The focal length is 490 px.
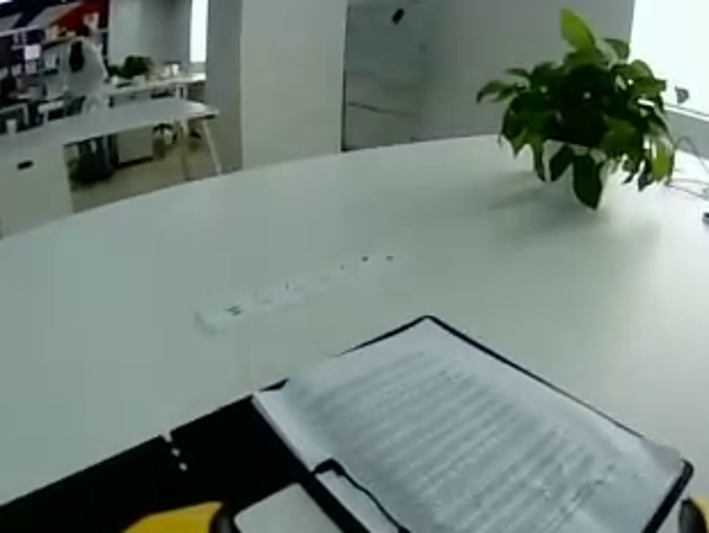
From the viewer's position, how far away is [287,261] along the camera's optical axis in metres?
0.66

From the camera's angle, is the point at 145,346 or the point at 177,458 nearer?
the point at 177,458

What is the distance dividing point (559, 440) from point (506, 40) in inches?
111.07

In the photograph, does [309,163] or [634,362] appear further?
[309,163]

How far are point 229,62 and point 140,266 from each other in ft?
7.79

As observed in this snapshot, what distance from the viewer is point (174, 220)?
823 millimetres

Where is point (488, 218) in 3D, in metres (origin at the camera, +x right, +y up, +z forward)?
(0.228, 0.084, 0.806)

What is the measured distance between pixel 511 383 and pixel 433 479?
13.5 centimetres

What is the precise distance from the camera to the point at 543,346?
0.47 metres

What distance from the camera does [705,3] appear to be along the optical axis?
1.64 metres

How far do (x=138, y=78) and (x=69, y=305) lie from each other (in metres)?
5.17

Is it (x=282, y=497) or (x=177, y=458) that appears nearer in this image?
(x=282, y=497)

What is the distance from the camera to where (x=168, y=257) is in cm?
68.7

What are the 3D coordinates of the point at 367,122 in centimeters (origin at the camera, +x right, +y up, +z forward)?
(7.2, 114.9, 374.7)

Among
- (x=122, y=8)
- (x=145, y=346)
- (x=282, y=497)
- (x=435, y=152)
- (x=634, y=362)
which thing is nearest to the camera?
(x=282, y=497)

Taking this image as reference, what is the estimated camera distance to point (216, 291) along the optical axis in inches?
23.23

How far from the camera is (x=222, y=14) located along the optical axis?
2610 mm

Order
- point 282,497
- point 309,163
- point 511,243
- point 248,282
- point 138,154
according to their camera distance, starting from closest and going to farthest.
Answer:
point 282,497
point 248,282
point 511,243
point 309,163
point 138,154

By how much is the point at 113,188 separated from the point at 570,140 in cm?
388.3

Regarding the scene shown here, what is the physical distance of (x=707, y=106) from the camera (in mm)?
1808

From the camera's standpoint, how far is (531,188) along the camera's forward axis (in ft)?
3.20

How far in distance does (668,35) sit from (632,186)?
1.54m

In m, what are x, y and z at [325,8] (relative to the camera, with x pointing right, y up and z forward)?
(-0.245, 1.594, 2.698)
